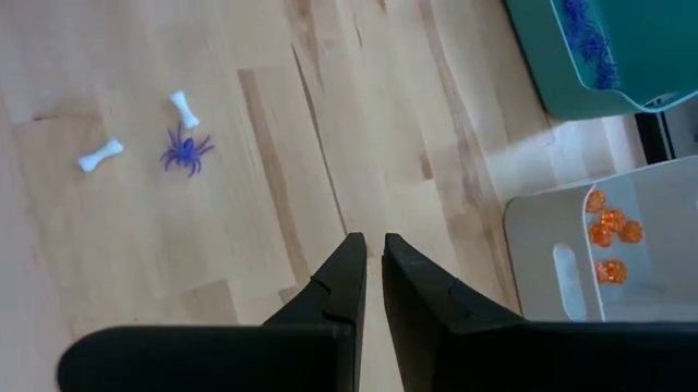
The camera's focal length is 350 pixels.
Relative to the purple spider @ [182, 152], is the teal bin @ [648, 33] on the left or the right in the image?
Right
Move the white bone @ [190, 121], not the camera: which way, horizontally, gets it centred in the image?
Right
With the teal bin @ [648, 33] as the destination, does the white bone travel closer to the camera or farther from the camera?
Farther
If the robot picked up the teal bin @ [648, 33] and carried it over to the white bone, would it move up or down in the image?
Down
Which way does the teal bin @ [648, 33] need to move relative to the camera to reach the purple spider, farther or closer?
Closer
